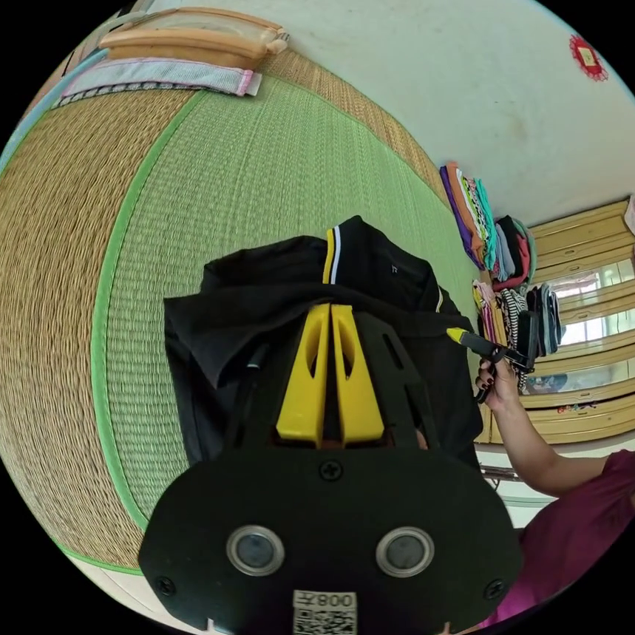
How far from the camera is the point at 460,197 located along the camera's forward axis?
0.787 m

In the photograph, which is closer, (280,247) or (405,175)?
(280,247)

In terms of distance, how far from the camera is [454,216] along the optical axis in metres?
0.827

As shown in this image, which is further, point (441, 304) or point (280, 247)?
point (441, 304)

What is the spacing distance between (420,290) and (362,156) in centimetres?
35.6

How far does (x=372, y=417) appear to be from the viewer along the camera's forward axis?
66 mm

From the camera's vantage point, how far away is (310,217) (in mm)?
282

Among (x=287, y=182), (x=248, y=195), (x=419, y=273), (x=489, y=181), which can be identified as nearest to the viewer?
(x=248, y=195)

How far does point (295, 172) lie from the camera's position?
10.88 inches

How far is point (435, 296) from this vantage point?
1.479 ft

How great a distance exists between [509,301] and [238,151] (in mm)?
1033

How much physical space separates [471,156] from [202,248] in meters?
1.389

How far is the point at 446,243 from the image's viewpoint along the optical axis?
0.642m

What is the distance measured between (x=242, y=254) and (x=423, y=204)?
0.658 meters

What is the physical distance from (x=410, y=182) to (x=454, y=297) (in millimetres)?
409

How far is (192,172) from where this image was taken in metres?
0.183

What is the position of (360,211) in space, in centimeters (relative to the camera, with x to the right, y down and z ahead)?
(8.0, -20.1, 35.6)

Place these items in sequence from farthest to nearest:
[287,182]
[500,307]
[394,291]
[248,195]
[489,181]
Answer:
[489,181] > [500,307] > [394,291] > [287,182] > [248,195]

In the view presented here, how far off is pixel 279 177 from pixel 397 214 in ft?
1.042

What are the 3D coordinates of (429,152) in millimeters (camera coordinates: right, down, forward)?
(585, -879, 780)

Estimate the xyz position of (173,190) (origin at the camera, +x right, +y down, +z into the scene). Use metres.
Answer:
(-0.161, -0.137, 0.170)

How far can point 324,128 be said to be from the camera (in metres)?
0.342

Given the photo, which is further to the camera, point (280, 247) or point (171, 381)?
point (280, 247)
